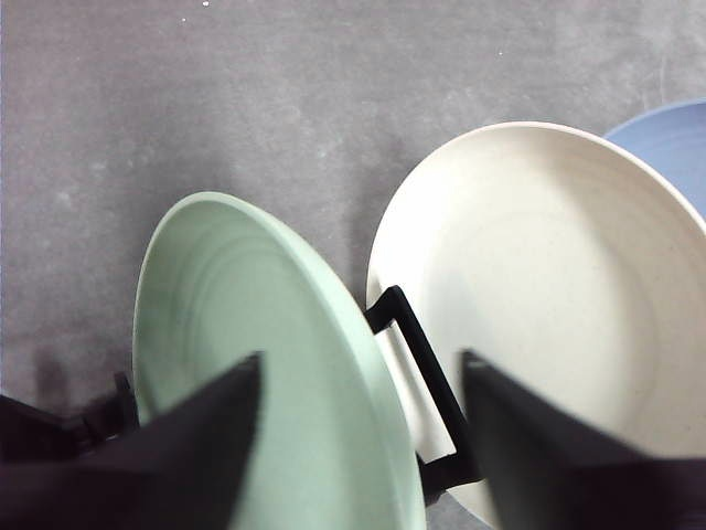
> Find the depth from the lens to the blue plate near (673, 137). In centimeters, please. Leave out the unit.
32.1
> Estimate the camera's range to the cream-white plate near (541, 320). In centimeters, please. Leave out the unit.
25.0
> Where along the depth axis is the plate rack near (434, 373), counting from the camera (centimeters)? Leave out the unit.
26.8
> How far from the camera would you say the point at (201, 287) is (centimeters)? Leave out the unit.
22.5
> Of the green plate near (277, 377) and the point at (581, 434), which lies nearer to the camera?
point at (581, 434)
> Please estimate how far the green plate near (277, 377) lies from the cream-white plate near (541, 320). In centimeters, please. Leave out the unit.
13.5
